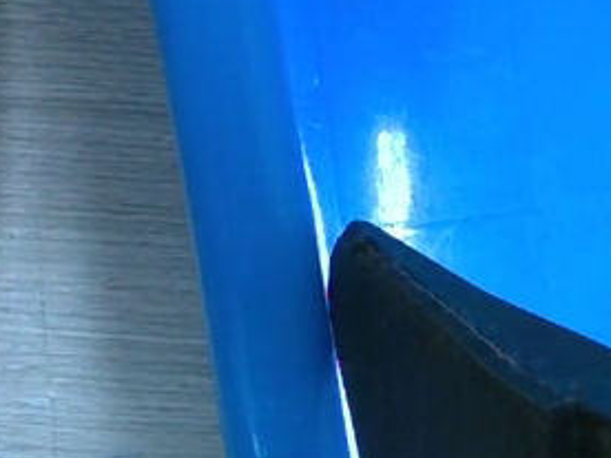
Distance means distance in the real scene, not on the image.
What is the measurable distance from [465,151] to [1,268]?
13.2cm

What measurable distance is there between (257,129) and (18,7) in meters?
0.138

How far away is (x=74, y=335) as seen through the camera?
0.266m

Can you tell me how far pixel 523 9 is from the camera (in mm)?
272

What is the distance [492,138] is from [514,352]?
0.603 feet

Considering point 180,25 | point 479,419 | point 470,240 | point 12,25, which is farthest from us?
point 470,240

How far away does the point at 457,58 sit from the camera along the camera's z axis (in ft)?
0.887

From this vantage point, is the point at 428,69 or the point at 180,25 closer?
the point at 180,25

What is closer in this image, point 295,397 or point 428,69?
point 295,397

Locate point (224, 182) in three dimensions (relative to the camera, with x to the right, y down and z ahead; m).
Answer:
(-0.012, -0.007, 0.135)

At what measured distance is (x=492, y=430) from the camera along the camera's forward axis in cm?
9.7

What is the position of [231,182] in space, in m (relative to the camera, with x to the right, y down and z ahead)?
(-0.011, -0.007, 0.135)

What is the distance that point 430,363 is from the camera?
0.368 ft

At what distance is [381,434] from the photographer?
0.131 metres

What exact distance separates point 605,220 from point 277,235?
0.561 ft

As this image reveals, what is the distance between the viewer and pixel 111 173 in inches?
10.22

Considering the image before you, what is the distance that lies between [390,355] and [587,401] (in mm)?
42

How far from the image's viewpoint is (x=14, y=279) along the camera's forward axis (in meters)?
0.260

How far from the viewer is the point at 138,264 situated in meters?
0.266

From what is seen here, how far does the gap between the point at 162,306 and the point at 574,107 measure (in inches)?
4.93

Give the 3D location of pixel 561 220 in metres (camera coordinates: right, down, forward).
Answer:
(0.068, -0.003, 0.284)

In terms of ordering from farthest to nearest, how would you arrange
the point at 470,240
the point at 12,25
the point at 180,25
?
the point at 470,240 → the point at 12,25 → the point at 180,25
